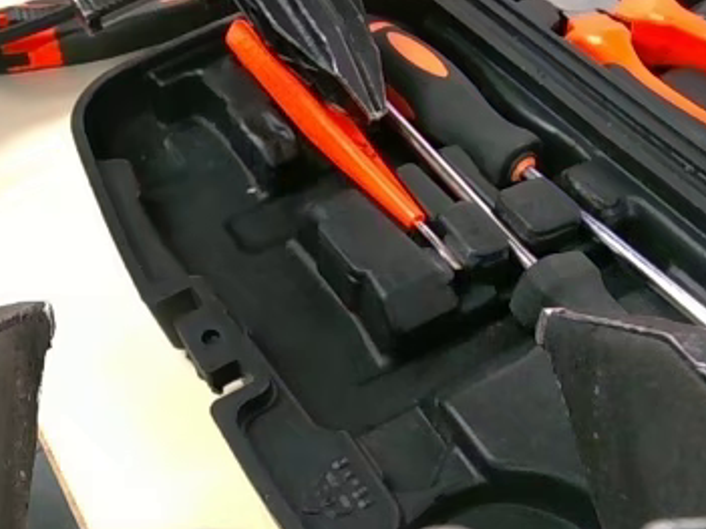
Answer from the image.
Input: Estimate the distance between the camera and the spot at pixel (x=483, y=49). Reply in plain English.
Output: Roughly 10.9 inches from the viewpoint.
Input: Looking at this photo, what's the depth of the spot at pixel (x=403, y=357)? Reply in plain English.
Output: I'd say 8.7 inches.
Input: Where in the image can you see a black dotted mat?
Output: This image doesn't seem to have a black dotted mat in it.
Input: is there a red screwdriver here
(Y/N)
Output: Y
